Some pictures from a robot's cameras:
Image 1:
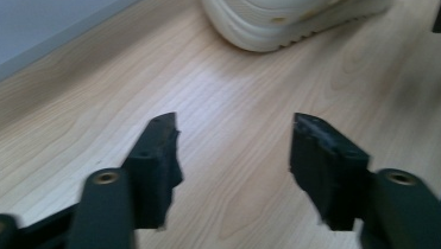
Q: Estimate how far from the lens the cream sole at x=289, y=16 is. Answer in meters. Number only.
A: 0.218
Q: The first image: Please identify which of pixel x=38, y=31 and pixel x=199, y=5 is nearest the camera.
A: pixel x=38, y=31
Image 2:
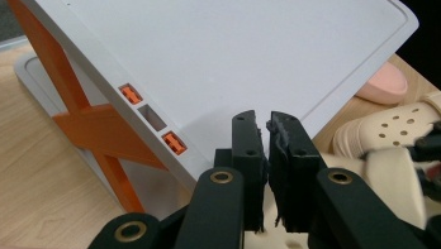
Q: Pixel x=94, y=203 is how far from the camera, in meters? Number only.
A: 0.245
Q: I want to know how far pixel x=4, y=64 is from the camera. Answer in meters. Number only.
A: 0.293
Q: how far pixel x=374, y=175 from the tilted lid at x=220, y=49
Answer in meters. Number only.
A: 0.132
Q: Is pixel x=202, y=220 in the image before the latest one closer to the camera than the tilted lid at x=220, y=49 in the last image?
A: no
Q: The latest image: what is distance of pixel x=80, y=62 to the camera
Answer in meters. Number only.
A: 0.120
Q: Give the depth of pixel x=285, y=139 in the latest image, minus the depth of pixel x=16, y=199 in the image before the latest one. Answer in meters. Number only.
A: -0.065
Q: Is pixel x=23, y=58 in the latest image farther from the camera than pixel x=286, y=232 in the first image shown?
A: yes
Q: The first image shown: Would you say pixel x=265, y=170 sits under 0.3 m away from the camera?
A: yes
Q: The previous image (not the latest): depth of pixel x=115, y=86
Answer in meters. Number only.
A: 0.198
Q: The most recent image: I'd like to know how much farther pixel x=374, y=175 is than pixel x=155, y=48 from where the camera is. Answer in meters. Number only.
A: 0.050
